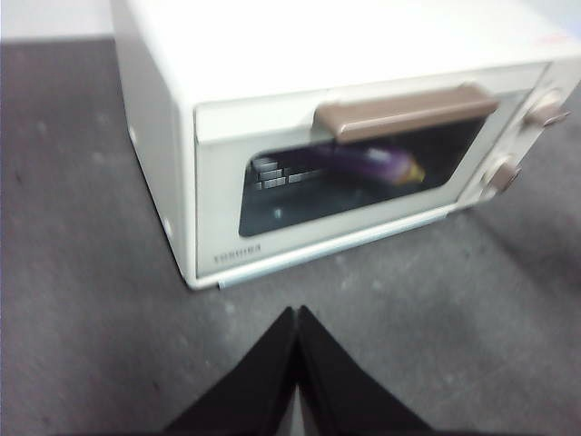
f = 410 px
Quick one: depth of the surface at (x=373, y=77) (cm)? Close to 25.3 cm.
Which object, the surface at (x=69, y=133) or the surface at (x=530, y=51), has more distance to the camera? Probably the surface at (x=69, y=133).
Camera-to-surface at (x=17, y=252) range (cm)? Looks like 36.1 cm.
Estimate the distance between the camera and the surface at (x=204, y=26). (Unit: cm) 25.5 cm from the camera.
So is the surface at (x=487, y=105) further from the camera than 50 cm, would you say? Yes or no? no
